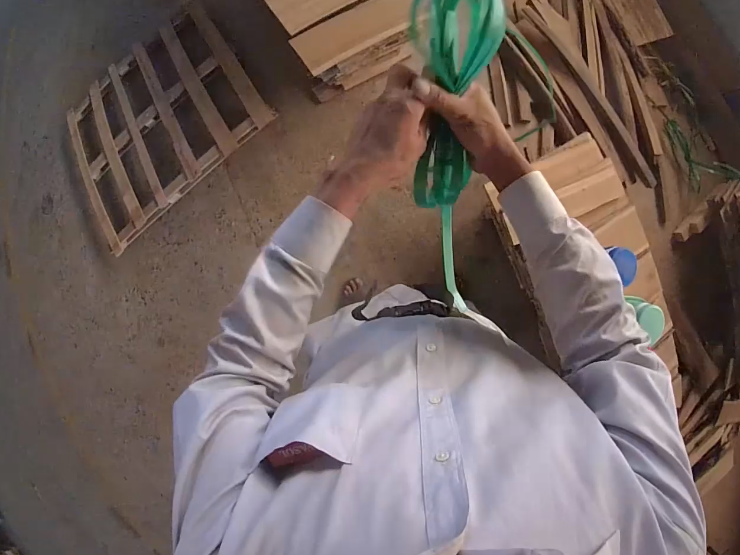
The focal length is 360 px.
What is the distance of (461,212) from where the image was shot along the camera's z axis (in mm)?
1487

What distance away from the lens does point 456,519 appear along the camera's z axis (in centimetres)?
18.2

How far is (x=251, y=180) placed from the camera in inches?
60.96

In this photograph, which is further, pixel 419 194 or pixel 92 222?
pixel 92 222

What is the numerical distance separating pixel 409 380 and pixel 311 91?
1.502m

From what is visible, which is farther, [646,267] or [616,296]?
[646,267]

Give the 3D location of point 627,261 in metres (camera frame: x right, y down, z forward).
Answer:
(0.751, -0.044, 0.866)

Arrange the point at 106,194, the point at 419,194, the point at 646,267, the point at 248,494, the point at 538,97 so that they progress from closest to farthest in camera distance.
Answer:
1. the point at 248,494
2. the point at 419,194
3. the point at 646,267
4. the point at 538,97
5. the point at 106,194

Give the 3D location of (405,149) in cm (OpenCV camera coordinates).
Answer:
(3.5, -12.7, 34.3)

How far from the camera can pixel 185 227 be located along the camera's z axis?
1560 millimetres

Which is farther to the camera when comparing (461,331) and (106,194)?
(106,194)

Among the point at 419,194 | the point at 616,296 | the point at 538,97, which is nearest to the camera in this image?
the point at 616,296

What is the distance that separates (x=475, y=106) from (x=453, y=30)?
11.1cm

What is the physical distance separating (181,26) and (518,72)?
69.57 inches

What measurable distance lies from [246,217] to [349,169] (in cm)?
129.8

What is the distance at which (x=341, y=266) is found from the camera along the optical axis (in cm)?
152.8

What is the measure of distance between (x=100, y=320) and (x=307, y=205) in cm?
195.7

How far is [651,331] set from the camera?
89.1 centimetres

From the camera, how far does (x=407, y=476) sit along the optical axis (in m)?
0.223

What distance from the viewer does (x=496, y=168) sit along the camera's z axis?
371mm

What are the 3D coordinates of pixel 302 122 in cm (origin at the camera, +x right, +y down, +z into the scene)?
(-31.5, -70.5, 152.8)

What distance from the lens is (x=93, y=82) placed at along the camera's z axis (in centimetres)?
145.9

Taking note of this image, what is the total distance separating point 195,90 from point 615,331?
182.3 centimetres
